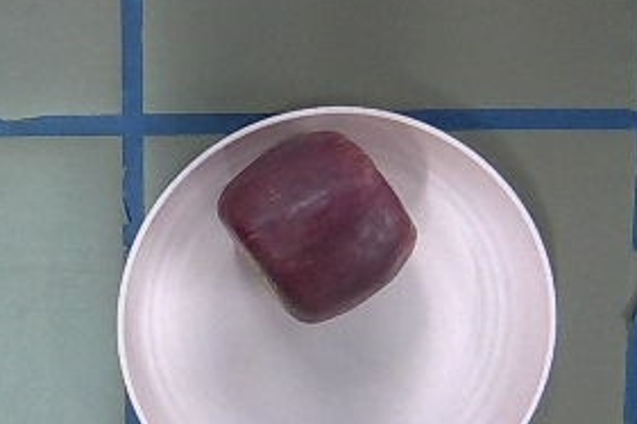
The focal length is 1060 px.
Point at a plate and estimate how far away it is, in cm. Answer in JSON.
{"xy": [357, 422], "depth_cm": 50.5}
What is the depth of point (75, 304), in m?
0.499
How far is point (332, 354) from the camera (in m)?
0.501
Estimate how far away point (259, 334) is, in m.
0.499
